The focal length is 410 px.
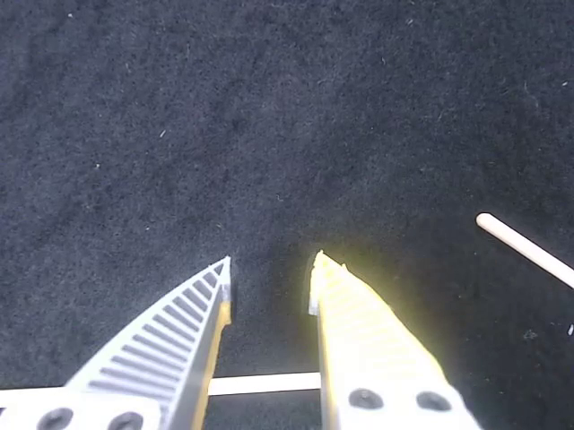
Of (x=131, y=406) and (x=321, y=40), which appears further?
(x=321, y=40)

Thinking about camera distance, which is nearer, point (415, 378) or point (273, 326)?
point (415, 378)

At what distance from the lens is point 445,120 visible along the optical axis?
0.522ft

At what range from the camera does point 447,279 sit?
0.160 m

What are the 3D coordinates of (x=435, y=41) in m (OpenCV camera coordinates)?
(0.062, -0.065, 0.159)

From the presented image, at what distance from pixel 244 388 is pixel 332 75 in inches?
4.90

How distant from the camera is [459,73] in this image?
15.9 centimetres

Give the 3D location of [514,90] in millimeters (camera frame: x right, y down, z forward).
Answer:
(93, -47, 160)

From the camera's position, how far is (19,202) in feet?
0.503

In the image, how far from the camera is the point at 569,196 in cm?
16.1

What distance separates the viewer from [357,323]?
98mm

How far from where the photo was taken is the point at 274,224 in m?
0.157

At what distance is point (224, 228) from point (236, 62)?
0.064 m

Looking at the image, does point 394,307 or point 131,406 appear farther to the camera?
point 394,307

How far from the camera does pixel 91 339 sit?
0.155 meters

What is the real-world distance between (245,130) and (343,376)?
102 mm

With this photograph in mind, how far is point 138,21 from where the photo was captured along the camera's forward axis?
15.4 cm

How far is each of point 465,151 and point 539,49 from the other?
50 mm

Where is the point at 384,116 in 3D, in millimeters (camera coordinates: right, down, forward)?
(42, -36, 158)

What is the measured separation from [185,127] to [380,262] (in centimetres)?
9.1

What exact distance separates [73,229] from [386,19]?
5.66 inches
